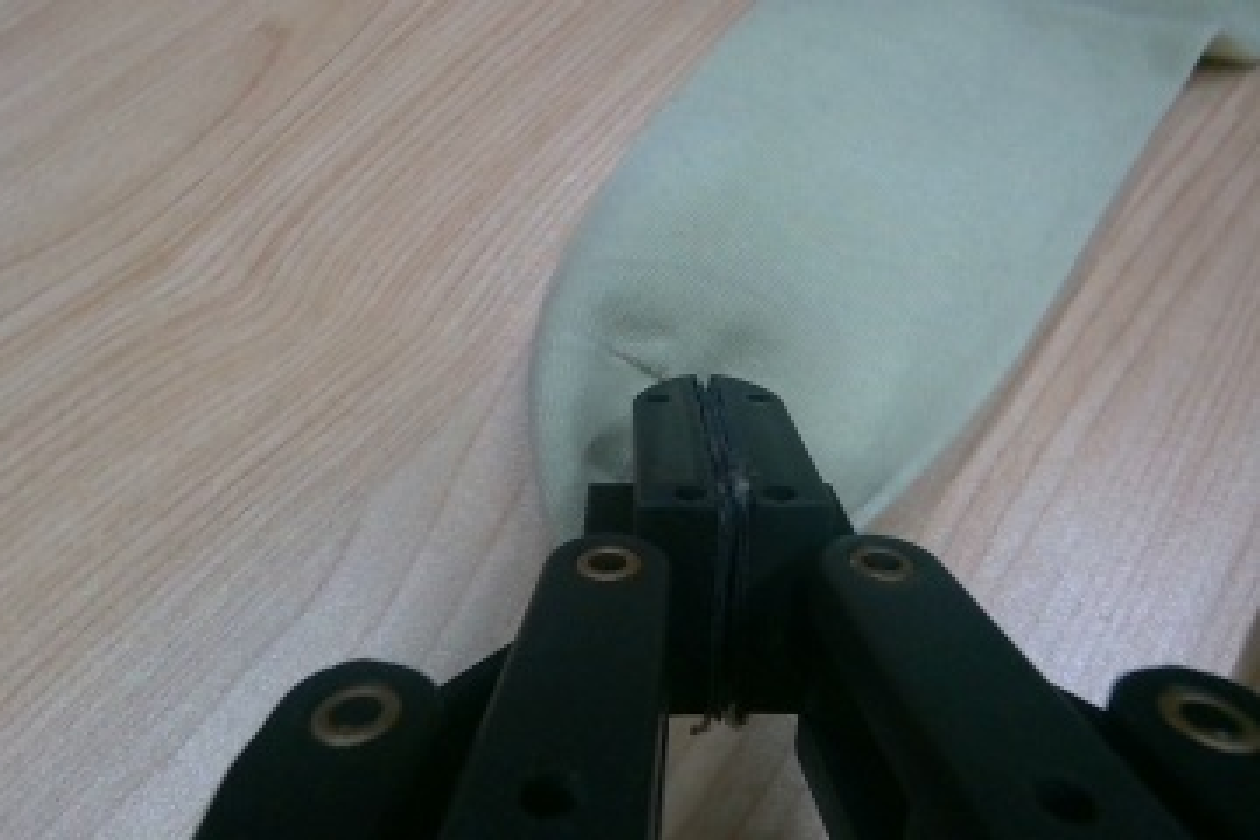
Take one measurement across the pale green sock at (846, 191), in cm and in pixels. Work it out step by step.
Real size ≈ 7.4 cm
Opposite edges: (702, 69), (1022, 341)
Size in the image = sqrt((1022 - 702)^2 + (341 - 69)^2) = 420 px
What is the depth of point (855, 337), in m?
0.106
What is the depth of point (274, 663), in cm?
10.5
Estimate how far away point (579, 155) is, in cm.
14.3
